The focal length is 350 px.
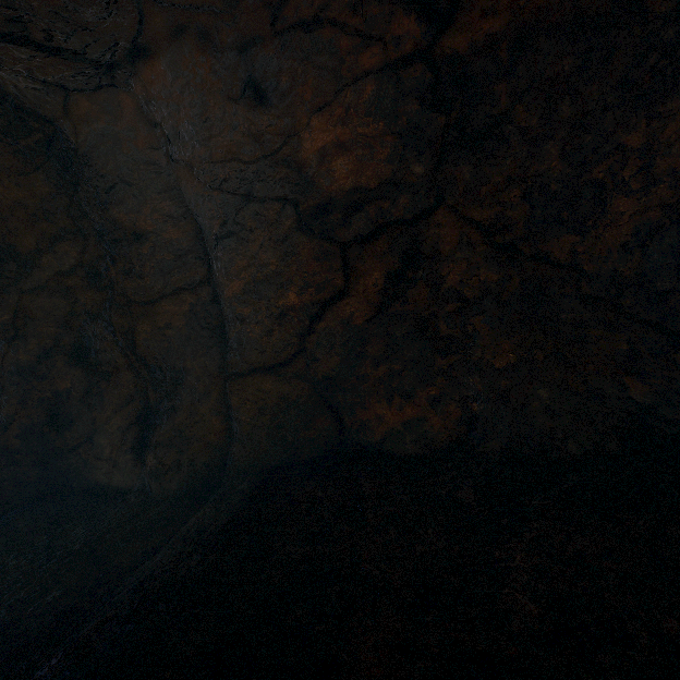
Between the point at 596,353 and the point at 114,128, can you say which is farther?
the point at 114,128

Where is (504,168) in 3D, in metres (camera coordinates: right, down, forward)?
(1.70, -1.78, 3.62)

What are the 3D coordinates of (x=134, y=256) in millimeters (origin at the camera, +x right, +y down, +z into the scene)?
(-2725, -1102, 4583)

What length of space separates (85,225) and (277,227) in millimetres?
2836

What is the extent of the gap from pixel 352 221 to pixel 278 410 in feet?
7.58

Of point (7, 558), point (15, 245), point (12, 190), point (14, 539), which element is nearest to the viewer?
point (7, 558)

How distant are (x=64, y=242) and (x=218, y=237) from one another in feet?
7.86

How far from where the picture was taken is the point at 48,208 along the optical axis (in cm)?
462

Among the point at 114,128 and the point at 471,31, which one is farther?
the point at 114,128

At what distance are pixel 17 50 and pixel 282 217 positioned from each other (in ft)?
8.70

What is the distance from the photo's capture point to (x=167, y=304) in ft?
15.0

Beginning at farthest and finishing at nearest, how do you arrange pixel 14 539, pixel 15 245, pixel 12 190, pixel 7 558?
pixel 15 245
pixel 12 190
pixel 14 539
pixel 7 558

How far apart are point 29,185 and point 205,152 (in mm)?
2506

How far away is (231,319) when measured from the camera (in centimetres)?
447

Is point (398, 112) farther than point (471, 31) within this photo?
Yes

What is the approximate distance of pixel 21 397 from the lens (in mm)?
4950

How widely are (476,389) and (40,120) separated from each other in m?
5.69

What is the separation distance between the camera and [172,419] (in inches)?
175

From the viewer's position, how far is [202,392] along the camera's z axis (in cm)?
439

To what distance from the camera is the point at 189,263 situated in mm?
4540

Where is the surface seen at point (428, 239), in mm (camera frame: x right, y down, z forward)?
(957, -1089, 3775)

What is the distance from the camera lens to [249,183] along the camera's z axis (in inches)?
160

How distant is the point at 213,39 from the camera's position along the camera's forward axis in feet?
11.1
